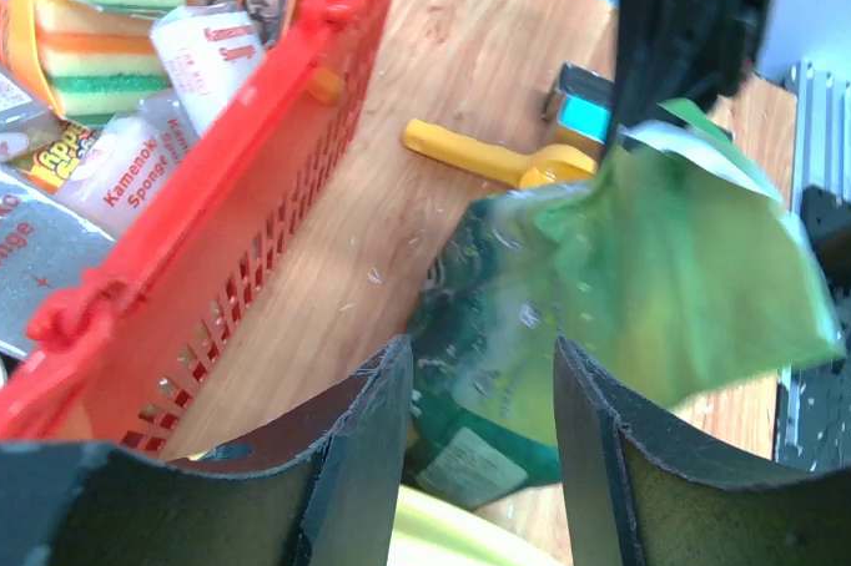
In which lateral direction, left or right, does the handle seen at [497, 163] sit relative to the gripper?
right

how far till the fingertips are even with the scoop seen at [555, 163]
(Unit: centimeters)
roughly 29.2 cm

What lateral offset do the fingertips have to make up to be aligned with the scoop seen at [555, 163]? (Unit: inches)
right 2.4 in

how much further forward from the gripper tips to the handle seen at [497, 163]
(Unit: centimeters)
roughly 29.9 cm

